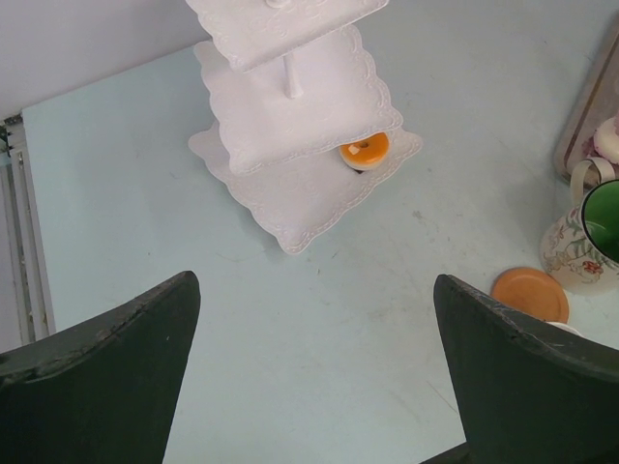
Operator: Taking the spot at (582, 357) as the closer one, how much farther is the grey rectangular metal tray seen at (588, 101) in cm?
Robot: 50.9 centimetres
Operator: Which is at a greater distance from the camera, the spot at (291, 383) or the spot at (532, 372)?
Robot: the spot at (291, 383)
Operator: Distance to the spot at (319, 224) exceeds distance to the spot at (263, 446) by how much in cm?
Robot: 7.5 centimetres
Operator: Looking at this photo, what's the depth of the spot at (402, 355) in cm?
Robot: 49.3 centimetres
